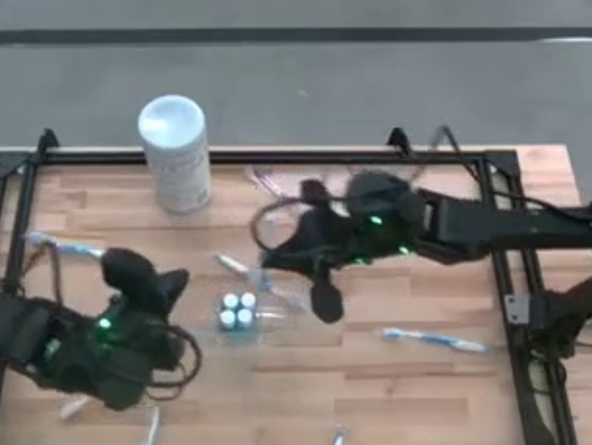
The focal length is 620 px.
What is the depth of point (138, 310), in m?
0.715
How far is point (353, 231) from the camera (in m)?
0.781
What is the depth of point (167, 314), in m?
0.764
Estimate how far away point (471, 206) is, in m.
0.736
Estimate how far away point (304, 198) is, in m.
0.826
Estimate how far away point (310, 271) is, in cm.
80.0
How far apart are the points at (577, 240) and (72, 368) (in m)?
0.563
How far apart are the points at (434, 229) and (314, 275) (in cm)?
16.1
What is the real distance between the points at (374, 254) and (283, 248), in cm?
12.3
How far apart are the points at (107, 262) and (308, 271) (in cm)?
26.2
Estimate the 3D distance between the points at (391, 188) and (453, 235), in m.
0.097
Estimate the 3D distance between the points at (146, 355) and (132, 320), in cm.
4.3
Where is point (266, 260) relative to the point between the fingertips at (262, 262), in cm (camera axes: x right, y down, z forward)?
0.5, -0.3, -0.9
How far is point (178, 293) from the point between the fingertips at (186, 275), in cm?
2.7
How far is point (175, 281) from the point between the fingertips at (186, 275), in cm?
3.5
